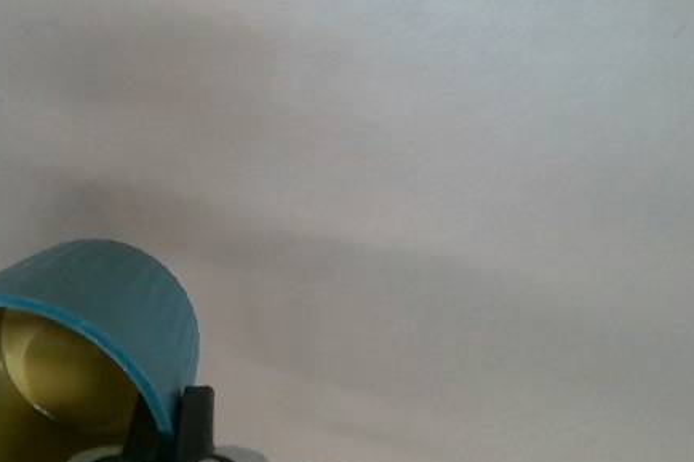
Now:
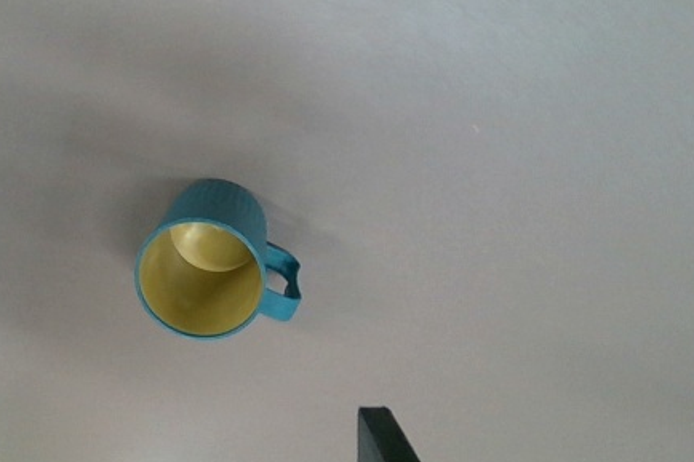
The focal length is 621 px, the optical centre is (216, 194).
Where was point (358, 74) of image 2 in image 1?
[660, 174]
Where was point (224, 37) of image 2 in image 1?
[453, 137]
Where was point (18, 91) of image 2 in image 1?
[140, 233]
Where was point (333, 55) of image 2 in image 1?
[621, 150]
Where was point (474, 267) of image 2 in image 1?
out of view
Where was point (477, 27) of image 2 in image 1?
out of view
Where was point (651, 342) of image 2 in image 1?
out of view
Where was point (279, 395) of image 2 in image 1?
out of view
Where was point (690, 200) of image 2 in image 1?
out of view
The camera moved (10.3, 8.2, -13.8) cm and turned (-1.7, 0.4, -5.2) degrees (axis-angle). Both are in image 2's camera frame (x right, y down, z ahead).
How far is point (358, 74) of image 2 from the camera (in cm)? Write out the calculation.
In image 1: (660, 174)
Lens distortion: small
Corrected for the turn = (660, 174) rotated by (1.7, -0.4, 5.2) degrees = (654, 196)
Disparity in x = 654 - 358 = 296 px
Pixels from centre = 654 - 216 = 438 px
Depth = (focal length × move right - pixels from centre × move ahead) / disparity = (621 × 10.3 - 438 × (-13.8)) / 296 = (6396.3 - (-6044.4)) / 296 = 12440.7 / 296 = 42.0 cm
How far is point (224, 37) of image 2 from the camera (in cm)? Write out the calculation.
In image 1: (453, 137)
Lens distortion: small
Corrected for the turn = (453, 137) rotated by (1.7, -0.4, 5.2) degrees = (454, 140)
Disparity in x = 454 - 224 = 230 px
Pixels from centre = 454 - 216 = 238 px
Depth = (focal length × move right - pixels from centre × move ahead) / disparity = (621 × 10.3 - 238 × (-13.8)) / 230 = (6396.3 - (-3284.4)) / 230 = 9680.7 / 230 = 42.1 cm
